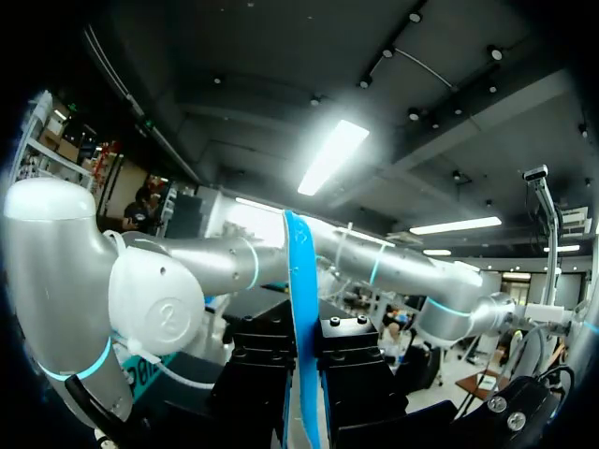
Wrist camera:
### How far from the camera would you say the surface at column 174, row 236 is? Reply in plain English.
The camera is 1.53m from the surface at column 174, row 236.

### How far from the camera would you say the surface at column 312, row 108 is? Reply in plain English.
The camera is 2.46m from the surface at column 312, row 108.

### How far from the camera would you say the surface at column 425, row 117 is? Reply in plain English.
The camera is 1.92m from the surface at column 425, row 117.

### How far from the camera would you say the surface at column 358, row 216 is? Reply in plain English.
The camera is 6.27m from the surface at column 358, row 216.

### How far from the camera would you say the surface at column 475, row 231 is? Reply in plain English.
The camera is 3.94m from the surface at column 475, row 231.

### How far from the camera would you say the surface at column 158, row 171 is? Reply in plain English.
The camera is 4.05m from the surface at column 158, row 171.

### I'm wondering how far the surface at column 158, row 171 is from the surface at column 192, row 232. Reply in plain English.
Straight line: 4.24m.

